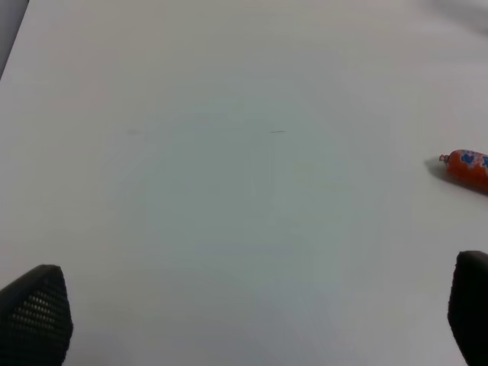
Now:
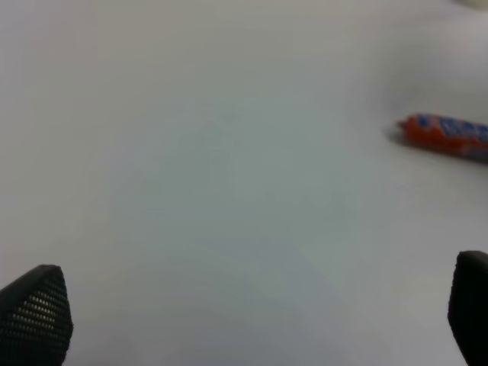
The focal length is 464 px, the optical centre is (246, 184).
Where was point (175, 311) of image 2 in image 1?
[203, 315]
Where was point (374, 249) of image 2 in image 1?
[407, 280]
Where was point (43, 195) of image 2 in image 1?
[88, 187]
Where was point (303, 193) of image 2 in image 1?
[340, 215]
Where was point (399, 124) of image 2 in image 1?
[442, 159]
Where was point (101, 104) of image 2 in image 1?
[152, 107]
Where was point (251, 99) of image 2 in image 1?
[296, 118]
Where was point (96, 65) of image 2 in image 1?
[151, 71]
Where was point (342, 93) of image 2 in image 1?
[387, 122]
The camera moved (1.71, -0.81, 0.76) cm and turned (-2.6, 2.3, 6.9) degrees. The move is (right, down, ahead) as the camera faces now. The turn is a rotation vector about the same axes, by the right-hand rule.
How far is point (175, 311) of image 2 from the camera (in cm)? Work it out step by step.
Same point in image 1: (203, 315)
Lens distortion: small
Without the rotation = (203, 315) rotated by (2.6, -2.3, -6.9) degrees = (199, 298)
Disparity in x = 199 - 175 = 24 px
Pixels from centre = 199 - 246 = -47 px
Depth = (focal length · move right - pixels from centre · move ahead) / disparity = (464 · 1.71 - (-47) · 0.76) / 24 = (793.44 - (-35.72)) / 24 = 829.16 / 24 = 34.5 cm
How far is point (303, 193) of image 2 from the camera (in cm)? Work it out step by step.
Same point in image 1: (340, 215)
Lens distortion: small
Without the rotation = (340, 215) rotated by (2.6, -2.3, -6.9) degrees = (322, 184)
Disparity in x = 322 - 303 = 19 px
Pixels from centre = 322 - 246 = 76 px
Depth = (focal length · move right - pixels from centre · move ahead) / disparity = (464 · 1.71 - 76 · 0.76) / 19 = (793.44 - 57.76) / 19 = 735.68 / 19 = 38.7 cm
